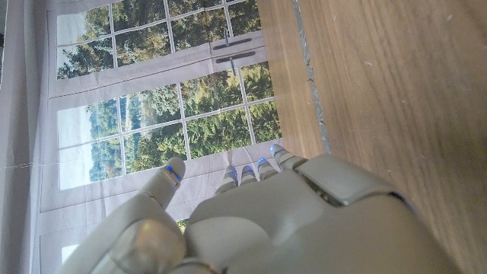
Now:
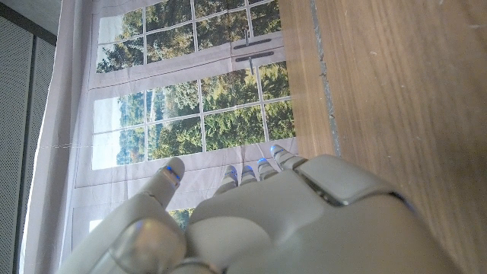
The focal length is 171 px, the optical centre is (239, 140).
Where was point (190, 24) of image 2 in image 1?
[164, 23]
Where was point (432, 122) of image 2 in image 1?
[439, 142]
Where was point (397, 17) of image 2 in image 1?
[396, 29]
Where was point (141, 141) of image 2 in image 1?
[117, 153]
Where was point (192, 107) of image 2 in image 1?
[173, 113]
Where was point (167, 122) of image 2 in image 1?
[146, 130]
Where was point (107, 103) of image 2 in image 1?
[74, 113]
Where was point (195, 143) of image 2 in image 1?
[179, 151]
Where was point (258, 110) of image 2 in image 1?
[243, 113]
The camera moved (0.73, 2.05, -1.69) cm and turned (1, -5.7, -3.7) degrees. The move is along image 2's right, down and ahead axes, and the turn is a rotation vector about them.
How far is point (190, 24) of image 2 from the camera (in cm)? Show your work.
In image 1: (164, 23)
Lens distortion: small, but non-square pixels can throw off triangulation
Depth by eye ~ 61.2 cm
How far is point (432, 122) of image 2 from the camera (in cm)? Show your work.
In image 1: (439, 142)
Lens distortion: small
Corrected for the turn = (439, 142) rotated by (-1, 5.7, 3.7) degrees = (484, 161)
Shift in x = 484 - 432 = 52 px
Pixels from centre = 484 - 239 = 245 px
Depth = (focal length * move right - pixels from centre * move ahead) / shift = (171 * 0.73 - 245 * (-1.69)) / 52 = (124.83 - (-414.05)) / 52 = 538.88 / 52 = 10.4 cm
